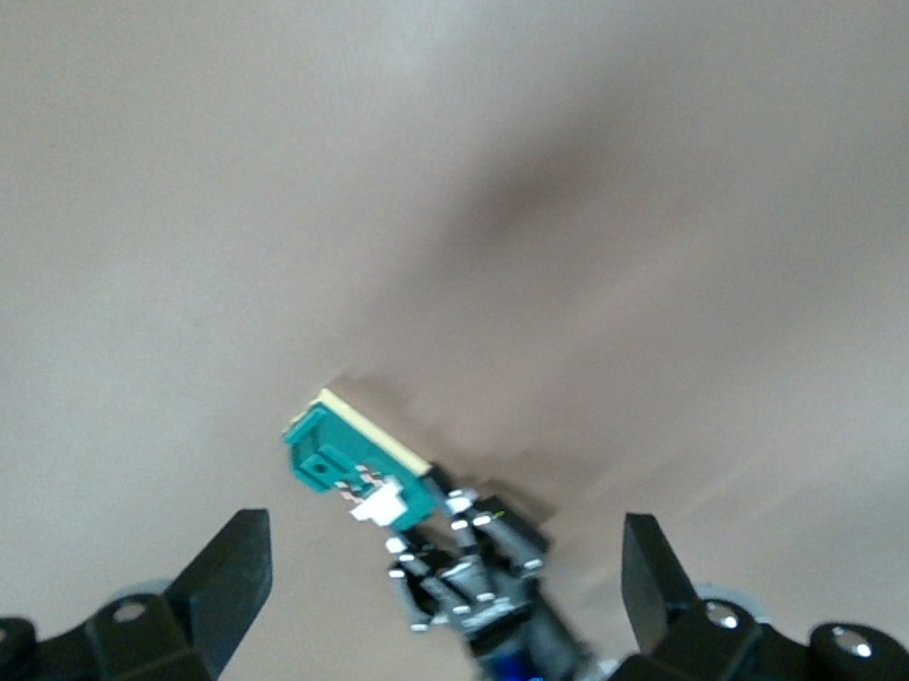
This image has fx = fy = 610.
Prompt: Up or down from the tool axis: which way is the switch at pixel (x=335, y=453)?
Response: down

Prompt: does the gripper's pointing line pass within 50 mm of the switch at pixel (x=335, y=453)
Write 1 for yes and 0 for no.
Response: 0

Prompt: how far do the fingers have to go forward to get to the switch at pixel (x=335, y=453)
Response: about 246 mm

